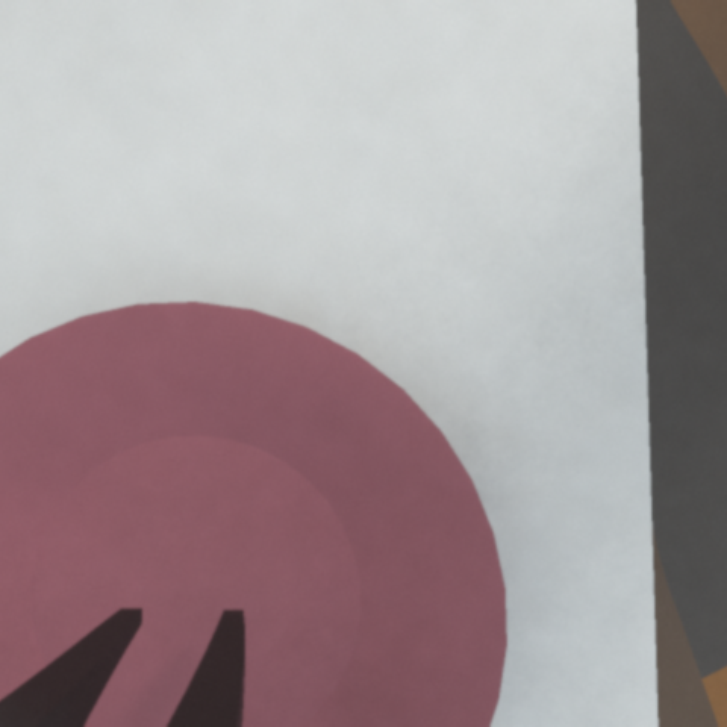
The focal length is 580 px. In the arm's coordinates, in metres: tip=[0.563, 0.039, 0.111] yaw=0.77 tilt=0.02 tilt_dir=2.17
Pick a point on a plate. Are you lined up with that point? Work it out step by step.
Plate: pixel (185, 527)
Spot straight below the gripper: (201, 581)
Offset right in the image ≈ -0.004 m
Offset up in the image ≈ 0.015 m
Image right, in the arm's axes = (cos(yaw), sin(yaw)) = (cos(0.77), sin(0.77)) = (0.718, 0.696)
Image up, in the arm's axes = (-sin(yaw), cos(yaw)) = (-0.696, 0.718)
Move = offset right × image right + offset up × image up = -0.004 × (0.718, 0.696) + 0.015 × (-0.696, 0.718) = (-0.013, 0.008) m
New position = tip + move = (0.563, 0.039) + (-0.013, 0.008) = (0.550, 0.047) m
Distance to move = √((-0.013)² + 0.008²) = 0.015 m
Lined up (within 0.02 m)? 0.015 < 0.02, so yes
